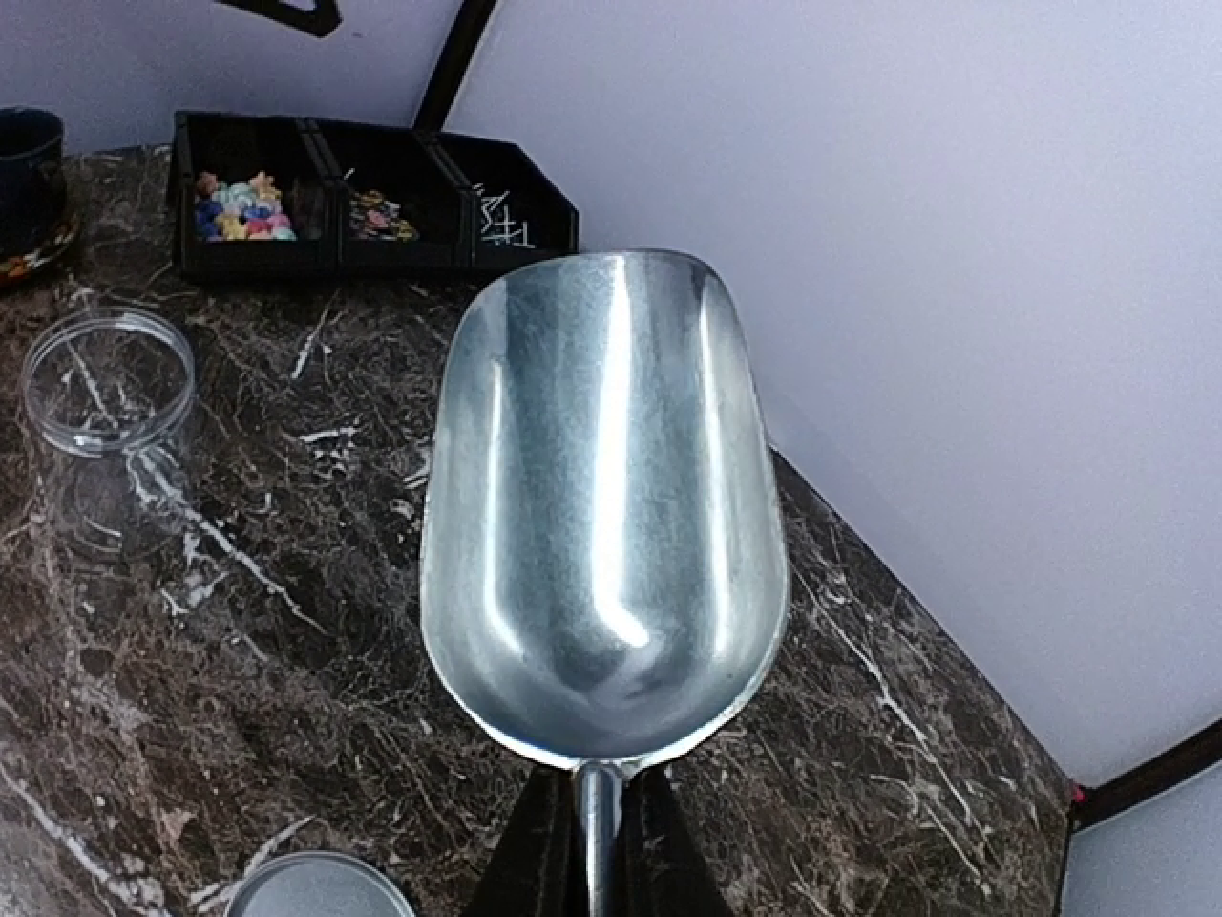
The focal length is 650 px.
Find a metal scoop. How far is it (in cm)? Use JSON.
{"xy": [604, 572], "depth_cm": 11.2}
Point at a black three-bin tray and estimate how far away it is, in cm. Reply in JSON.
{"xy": [281, 199], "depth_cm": 51.3}
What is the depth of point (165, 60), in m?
0.483
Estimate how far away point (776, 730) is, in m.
0.400
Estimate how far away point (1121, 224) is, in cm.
39.9
